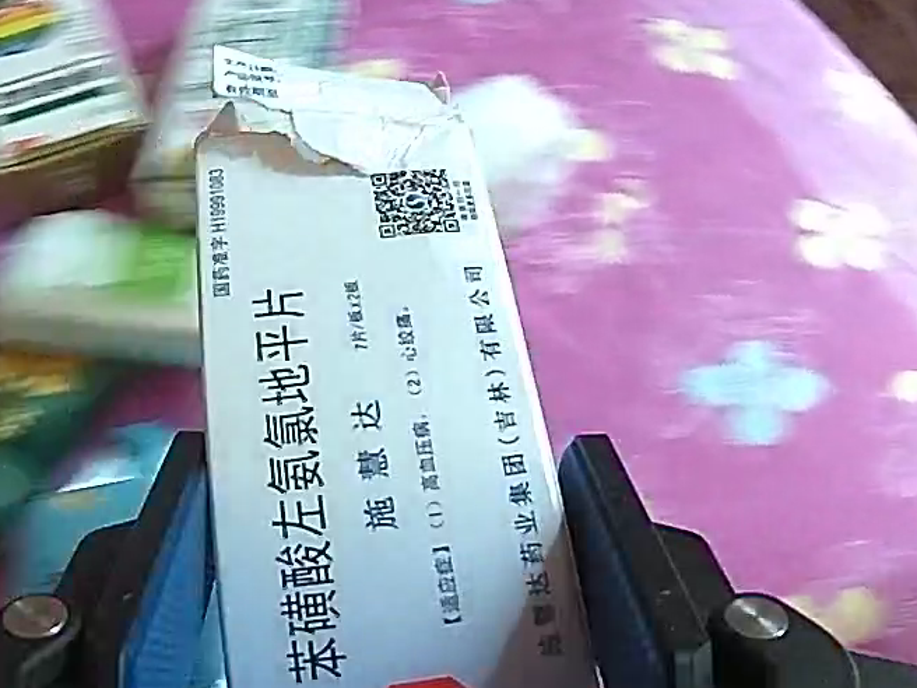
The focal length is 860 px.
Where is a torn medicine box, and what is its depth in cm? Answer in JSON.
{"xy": [404, 635], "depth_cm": 9.5}
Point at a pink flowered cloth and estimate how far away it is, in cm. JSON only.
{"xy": [762, 288], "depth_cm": 26.1}
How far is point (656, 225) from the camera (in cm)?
27.7
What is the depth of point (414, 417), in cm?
11.1
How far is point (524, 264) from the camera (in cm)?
26.5
